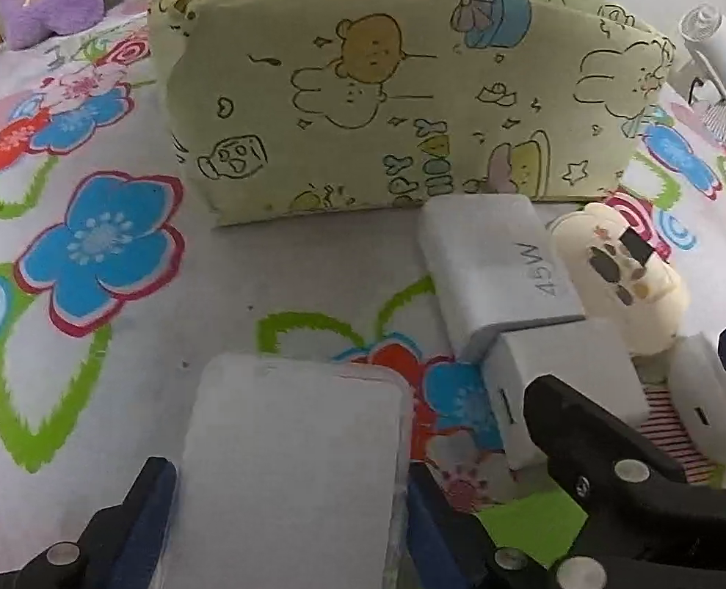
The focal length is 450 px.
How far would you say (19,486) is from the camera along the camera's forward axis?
0.11 metres

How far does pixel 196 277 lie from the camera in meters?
0.17

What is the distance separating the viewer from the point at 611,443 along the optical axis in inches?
3.15

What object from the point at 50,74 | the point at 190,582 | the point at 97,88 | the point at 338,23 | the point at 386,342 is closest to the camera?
the point at 190,582

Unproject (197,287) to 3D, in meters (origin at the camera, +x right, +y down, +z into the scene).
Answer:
(-0.062, -0.003, 0.164)

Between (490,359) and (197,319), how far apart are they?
104mm

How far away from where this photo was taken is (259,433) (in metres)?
0.10

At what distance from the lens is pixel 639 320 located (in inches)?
6.47

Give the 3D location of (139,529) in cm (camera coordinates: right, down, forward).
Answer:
(-4.4, 4.7, 7.3)

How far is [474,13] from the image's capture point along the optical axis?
0.12 meters

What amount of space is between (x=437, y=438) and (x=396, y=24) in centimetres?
12.7

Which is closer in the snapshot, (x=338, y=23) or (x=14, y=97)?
(x=338, y=23)

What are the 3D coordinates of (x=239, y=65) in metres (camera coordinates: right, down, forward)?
(-0.033, -0.068, 0.117)

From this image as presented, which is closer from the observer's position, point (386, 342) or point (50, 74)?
point (386, 342)

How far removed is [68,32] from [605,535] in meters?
0.54

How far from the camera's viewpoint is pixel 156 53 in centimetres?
10.9

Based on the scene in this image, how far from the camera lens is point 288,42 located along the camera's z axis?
0.373ft

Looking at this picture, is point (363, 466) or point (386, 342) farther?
point (386, 342)

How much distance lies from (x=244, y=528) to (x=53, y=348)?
0.366ft

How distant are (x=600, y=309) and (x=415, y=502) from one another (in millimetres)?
117

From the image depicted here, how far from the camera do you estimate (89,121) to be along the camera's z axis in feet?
0.76

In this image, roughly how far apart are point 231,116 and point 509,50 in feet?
0.31

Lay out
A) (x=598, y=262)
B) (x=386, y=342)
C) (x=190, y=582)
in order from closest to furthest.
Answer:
(x=190, y=582) → (x=386, y=342) → (x=598, y=262)
